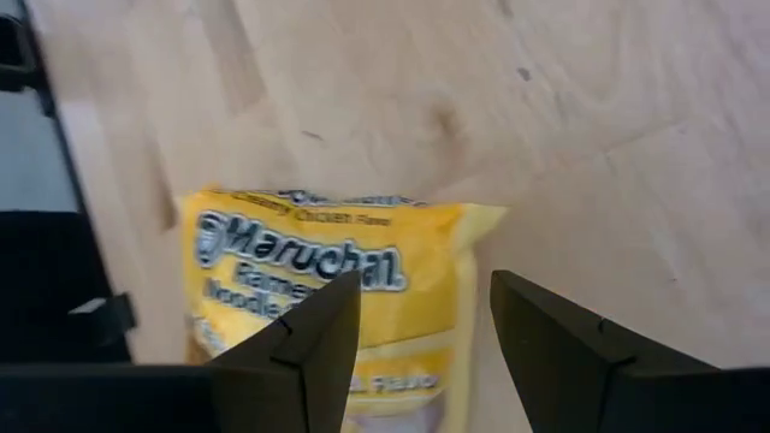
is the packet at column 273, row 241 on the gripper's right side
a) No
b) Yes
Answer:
a) No
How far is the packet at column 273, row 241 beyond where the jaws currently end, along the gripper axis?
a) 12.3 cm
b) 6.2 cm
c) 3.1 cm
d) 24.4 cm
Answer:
c) 3.1 cm
